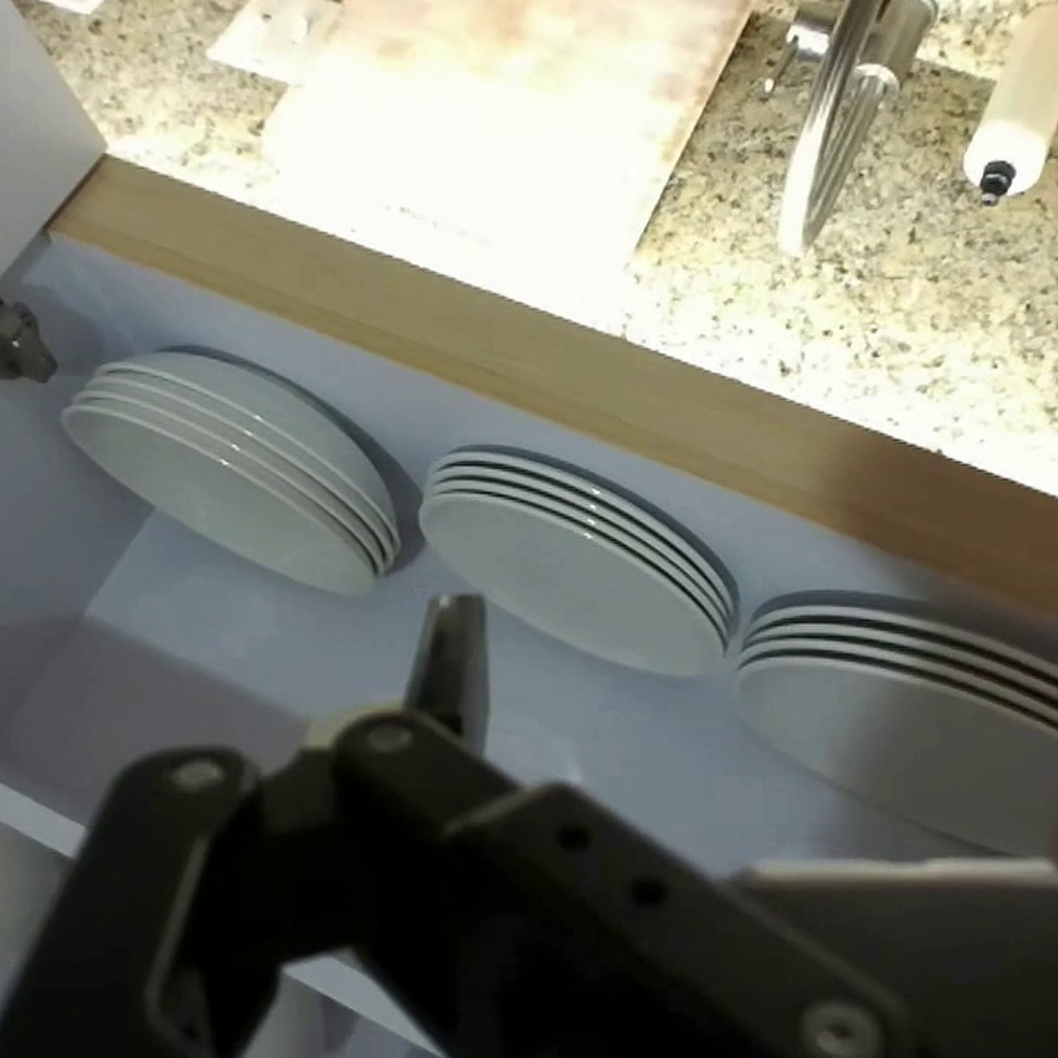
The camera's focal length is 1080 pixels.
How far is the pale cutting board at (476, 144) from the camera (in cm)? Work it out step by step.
Real span ≈ 38.6 cm
Endpoints: (263, 144), (682, 144)
Span in the image = 682 - 263 = 419 px
Distance = focal length * real span / span in the image = 1080 * 38.6 / 419 = 99.5 cm
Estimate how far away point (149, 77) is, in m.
1.090
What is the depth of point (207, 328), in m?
0.684
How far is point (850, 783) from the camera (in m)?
0.735
